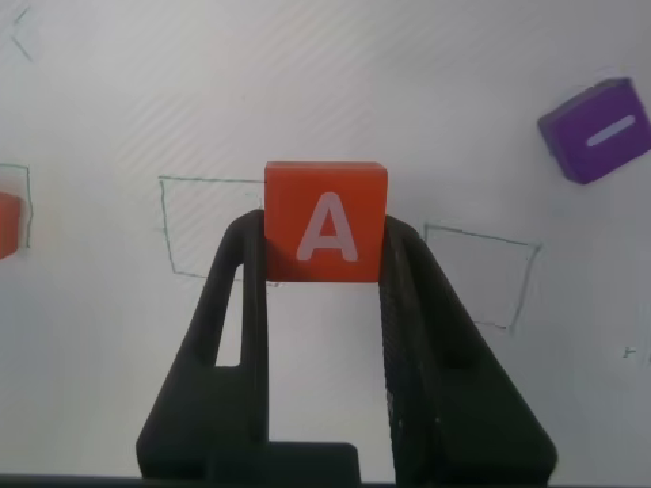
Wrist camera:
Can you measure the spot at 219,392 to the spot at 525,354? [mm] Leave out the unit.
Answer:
190
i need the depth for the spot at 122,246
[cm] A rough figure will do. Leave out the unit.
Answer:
21
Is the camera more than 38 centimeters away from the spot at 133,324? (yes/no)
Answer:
no
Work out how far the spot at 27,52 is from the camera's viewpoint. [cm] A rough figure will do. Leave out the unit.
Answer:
18
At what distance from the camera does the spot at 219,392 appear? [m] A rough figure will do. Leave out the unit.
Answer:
0.07
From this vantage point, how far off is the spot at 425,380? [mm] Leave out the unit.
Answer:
78
